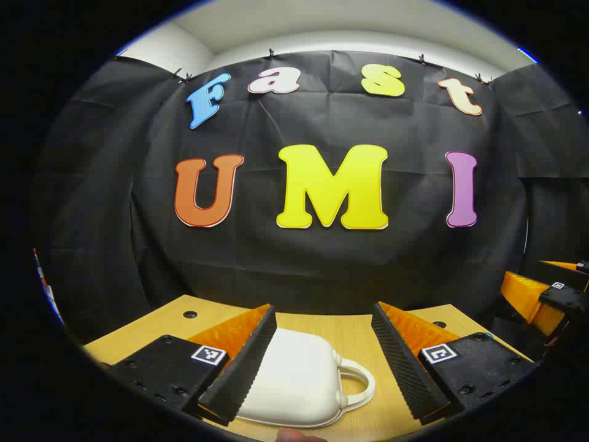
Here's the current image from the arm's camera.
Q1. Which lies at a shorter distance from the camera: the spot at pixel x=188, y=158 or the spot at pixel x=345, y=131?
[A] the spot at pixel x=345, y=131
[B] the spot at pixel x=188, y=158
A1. [A]

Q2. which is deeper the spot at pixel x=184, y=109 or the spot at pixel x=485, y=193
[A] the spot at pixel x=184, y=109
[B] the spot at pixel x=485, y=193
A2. [A]

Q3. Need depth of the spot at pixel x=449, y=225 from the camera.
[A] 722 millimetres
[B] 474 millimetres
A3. [B]

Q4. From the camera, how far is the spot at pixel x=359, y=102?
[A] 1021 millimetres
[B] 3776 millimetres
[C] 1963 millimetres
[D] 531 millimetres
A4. [D]

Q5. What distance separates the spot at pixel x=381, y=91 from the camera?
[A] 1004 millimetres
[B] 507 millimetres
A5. [B]

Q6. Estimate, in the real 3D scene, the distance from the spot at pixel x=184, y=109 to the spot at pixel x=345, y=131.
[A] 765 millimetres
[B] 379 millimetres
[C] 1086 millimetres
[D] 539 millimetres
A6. [A]

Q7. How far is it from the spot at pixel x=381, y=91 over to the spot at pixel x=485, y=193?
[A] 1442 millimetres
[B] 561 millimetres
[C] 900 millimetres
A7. [B]

